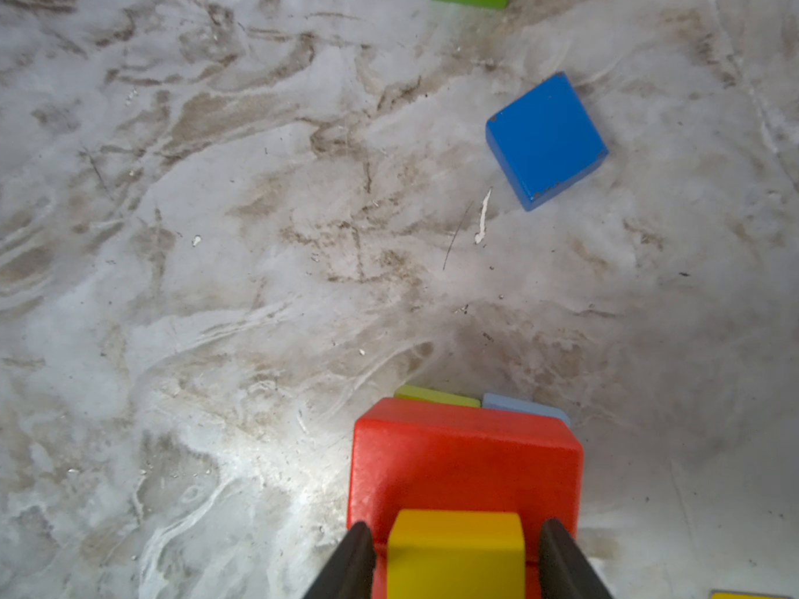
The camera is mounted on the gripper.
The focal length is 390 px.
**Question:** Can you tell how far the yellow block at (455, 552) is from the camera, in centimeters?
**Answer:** 8.4 centimeters

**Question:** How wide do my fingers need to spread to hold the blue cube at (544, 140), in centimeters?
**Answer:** 3.1 centimeters

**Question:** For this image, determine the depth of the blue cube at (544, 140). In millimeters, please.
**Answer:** 127 millimeters

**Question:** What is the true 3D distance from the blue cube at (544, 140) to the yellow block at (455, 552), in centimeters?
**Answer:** 11.4 centimeters

